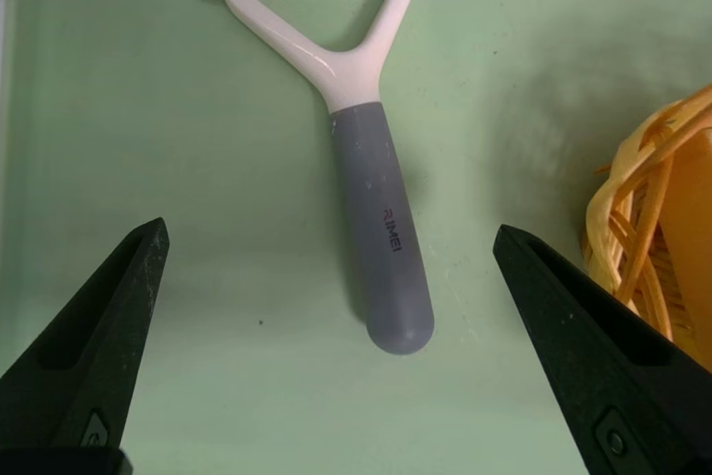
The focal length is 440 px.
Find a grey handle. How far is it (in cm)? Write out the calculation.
Pixel: (376, 200)
Edges: (359, 105), (406, 353)
Size in pixels = √((406 − 359)² + (353 − 105)²) = 252 px
Physical size ≈ 8.3 cm
Distance from the camera = focal length × physical size / size in pixels = 440 × 8.3 / 252 = 14.5 cm
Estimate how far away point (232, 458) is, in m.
0.171
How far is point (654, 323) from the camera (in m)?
0.120
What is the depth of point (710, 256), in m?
0.121
